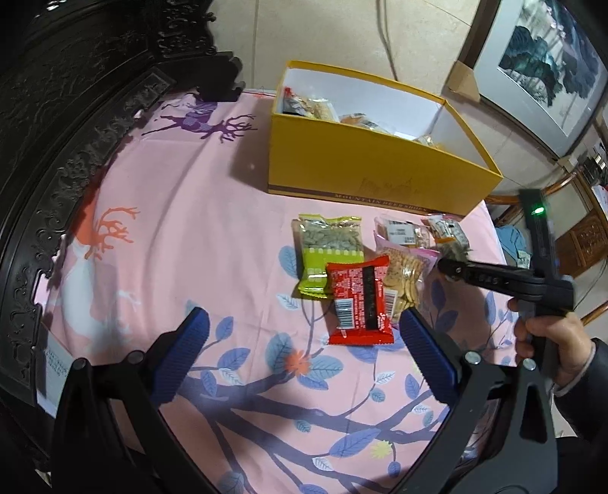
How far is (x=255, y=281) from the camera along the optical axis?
9.62 inches

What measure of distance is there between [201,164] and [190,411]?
326 millimetres

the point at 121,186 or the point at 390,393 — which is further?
the point at 121,186

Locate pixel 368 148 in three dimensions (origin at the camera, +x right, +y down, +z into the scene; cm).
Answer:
(7.0, -10.1, 23.0)

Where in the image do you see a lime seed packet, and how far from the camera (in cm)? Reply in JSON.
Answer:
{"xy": [326, 251], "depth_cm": 25.4}

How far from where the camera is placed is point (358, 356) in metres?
0.217

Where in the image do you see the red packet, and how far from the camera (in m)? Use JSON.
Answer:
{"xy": [358, 300], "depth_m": 0.210}

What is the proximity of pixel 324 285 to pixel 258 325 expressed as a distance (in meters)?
0.079

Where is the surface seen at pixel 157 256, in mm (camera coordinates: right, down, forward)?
(-172, 17, 238)

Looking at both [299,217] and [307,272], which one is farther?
[299,217]

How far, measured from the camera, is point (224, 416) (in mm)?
168

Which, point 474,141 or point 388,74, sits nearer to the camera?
point 474,141

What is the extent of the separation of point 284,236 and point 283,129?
0.124 metres

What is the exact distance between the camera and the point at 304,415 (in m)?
0.180

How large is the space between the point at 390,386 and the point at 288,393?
107mm

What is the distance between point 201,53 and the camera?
322 millimetres

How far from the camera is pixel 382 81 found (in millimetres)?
338

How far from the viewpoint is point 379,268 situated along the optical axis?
0.701ft

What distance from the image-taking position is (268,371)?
199 millimetres
